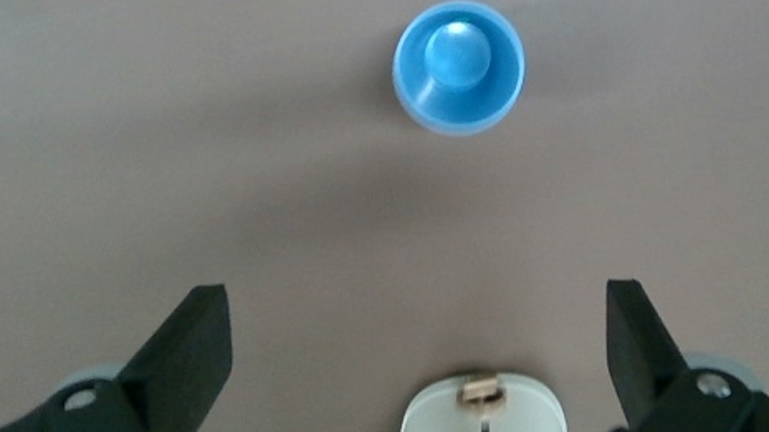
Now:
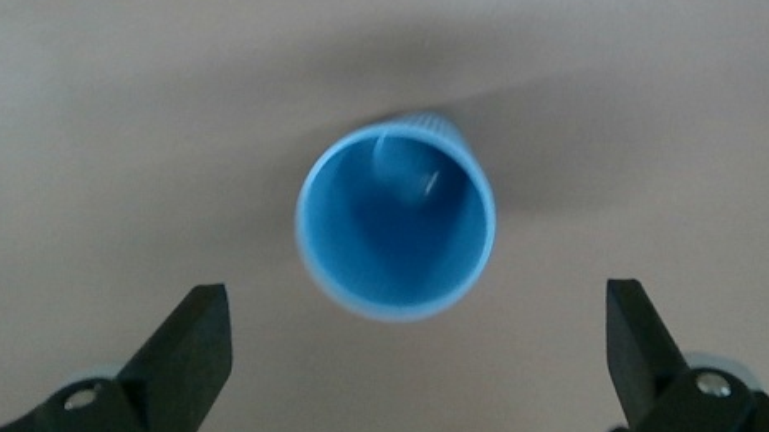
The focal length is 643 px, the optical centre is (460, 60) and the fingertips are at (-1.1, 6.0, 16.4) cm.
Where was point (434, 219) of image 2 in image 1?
[477, 87]
